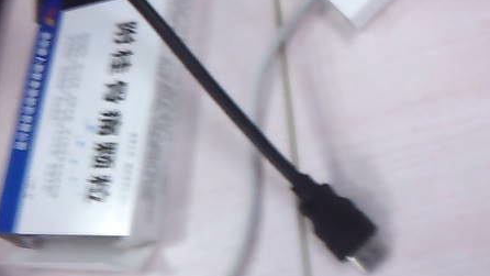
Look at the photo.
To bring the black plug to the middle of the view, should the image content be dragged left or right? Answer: Left
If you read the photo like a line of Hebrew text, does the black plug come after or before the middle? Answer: Before
